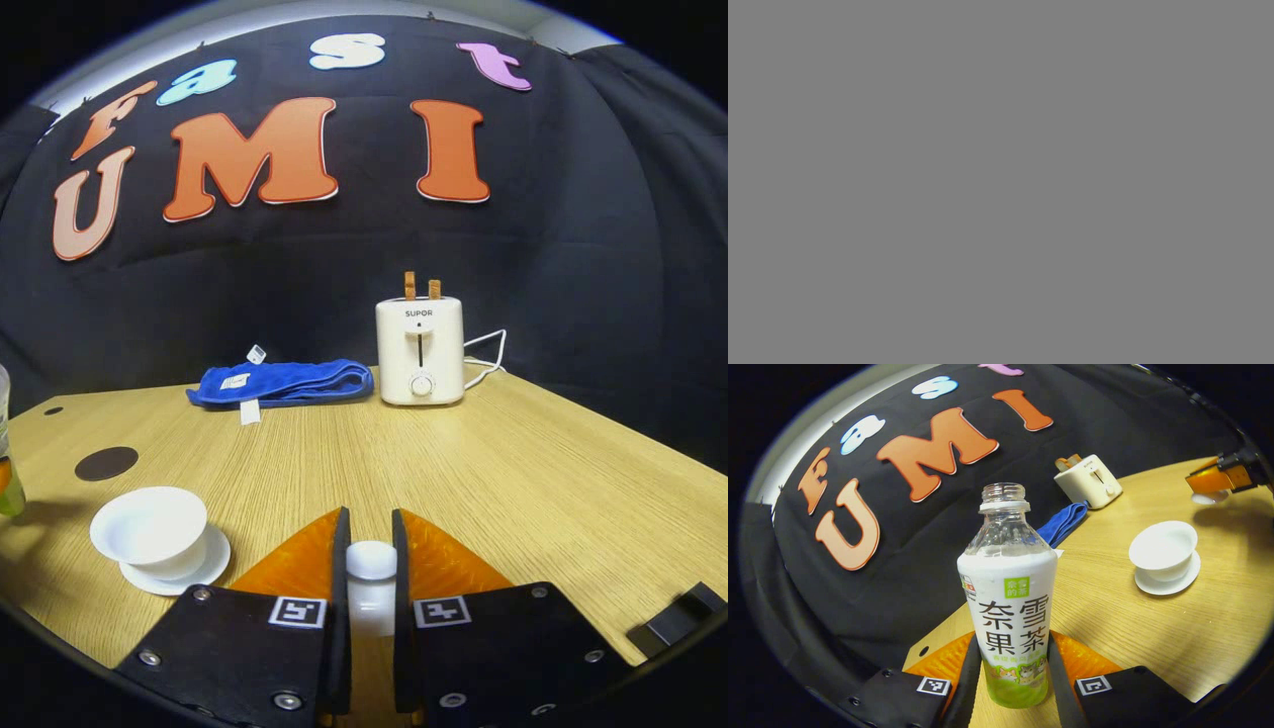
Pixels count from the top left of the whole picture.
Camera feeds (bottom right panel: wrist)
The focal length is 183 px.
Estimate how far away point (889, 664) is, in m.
0.57
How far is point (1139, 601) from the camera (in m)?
0.19
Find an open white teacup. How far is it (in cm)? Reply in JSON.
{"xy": [1162, 549], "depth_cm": 16.3}
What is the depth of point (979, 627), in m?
0.11
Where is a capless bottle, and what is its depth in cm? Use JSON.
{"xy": [1010, 603], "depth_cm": 9.3}
